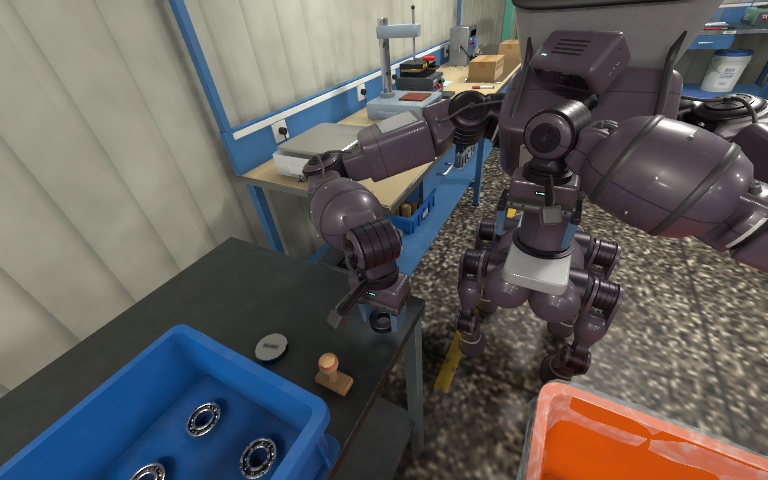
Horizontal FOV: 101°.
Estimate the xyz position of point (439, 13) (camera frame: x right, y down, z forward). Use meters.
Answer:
(0.468, -1.912, 2.688)

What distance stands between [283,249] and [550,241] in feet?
3.744

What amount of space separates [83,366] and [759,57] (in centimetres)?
595.4

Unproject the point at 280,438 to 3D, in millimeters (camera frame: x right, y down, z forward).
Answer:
(-158, 303, 486)

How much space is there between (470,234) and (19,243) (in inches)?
79.50

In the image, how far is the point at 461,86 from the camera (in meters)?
2.143

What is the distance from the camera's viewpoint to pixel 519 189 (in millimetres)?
496

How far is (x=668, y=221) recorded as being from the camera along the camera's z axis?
1.158ft

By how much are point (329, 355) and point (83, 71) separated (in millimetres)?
1002

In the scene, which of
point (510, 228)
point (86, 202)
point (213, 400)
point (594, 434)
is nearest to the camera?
point (213, 400)

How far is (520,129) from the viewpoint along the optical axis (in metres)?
0.674

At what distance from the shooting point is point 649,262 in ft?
5.918

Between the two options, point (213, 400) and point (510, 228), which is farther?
point (510, 228)

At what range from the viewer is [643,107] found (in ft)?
1.965

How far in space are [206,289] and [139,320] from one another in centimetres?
14.3

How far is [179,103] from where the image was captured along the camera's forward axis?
3.491 ft

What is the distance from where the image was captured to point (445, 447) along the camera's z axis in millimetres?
1157

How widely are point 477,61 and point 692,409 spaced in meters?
2.125

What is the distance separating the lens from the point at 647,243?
1.931 meters

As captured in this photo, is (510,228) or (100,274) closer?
(100,274)

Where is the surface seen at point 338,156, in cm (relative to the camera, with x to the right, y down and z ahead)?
(-10.9, -20.0, 76.1)

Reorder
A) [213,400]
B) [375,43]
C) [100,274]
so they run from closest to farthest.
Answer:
[213,400] → [100,274] → [375,43]
